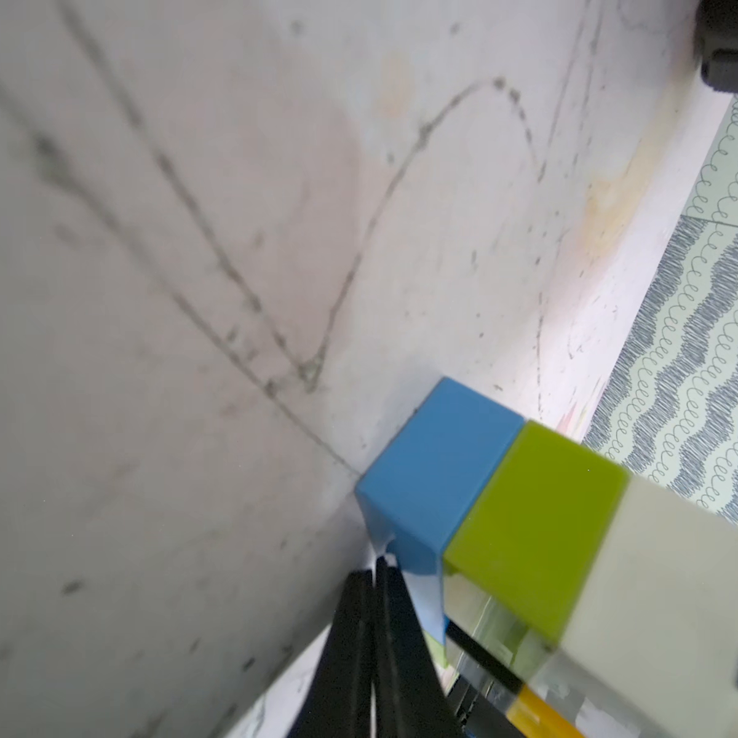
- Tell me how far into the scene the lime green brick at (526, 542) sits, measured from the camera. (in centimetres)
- 6.8 centimetres
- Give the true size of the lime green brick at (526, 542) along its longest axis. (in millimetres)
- 31 millimetres
